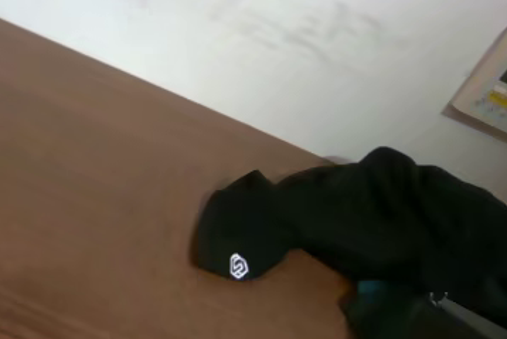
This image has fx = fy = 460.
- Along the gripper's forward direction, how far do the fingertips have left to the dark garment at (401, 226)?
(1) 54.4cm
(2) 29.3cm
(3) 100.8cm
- 2
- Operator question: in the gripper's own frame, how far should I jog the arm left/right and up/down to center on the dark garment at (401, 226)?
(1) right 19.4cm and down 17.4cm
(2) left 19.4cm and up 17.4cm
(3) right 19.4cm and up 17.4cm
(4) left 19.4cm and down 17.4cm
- 1
